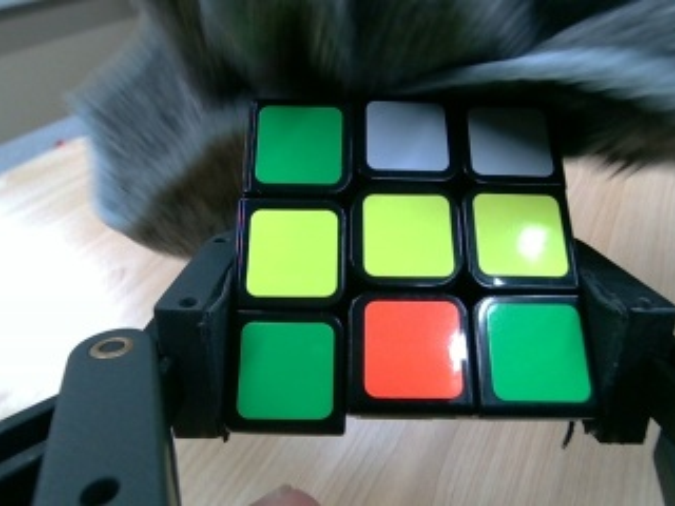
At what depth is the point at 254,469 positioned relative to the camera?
18.8cm

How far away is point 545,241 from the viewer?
0.085 m

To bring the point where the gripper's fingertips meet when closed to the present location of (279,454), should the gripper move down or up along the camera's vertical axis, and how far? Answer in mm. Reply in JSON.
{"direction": "down", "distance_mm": 77}

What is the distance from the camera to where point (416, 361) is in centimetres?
7.9

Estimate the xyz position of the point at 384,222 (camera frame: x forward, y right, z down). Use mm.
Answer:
(87, 9, -6)

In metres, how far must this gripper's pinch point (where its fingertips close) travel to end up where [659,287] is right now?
0.209

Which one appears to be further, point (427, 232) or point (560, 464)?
point (560, 464)

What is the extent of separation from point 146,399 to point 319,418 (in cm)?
3.0

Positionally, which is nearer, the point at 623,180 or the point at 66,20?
the point at 623,180

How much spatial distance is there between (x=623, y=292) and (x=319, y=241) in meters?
0.054

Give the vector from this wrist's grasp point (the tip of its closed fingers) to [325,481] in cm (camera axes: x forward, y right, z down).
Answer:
(6.8, -1.6, 8.3)

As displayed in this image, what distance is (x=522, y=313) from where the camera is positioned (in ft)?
0.266

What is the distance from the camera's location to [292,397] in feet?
0.258

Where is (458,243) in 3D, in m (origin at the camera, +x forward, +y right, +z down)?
(0.085, 0.023, -0.002)

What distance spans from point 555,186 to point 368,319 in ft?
0.149

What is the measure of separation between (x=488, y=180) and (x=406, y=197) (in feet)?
0.054

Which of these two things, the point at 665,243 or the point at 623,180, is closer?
the point at 665,243

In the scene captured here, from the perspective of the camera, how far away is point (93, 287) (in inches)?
11.54

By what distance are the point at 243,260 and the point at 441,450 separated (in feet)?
0.465

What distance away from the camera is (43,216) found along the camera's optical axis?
37.3 centimetres

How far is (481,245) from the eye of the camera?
0.278 feet

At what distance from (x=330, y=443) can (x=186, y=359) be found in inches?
5.41

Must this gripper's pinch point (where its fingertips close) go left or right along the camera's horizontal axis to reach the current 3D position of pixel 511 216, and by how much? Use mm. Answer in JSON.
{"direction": "right", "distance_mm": 22}

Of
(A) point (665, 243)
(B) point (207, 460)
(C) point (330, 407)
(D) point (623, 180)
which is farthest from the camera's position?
(D) point (623, 180)

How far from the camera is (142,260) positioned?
0.311m

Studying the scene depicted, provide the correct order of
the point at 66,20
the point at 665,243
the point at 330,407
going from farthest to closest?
the point at 66,20, the point at 665,243, the point at 330,407

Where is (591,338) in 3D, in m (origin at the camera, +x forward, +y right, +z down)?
(0.080, 0.045, 0.015)
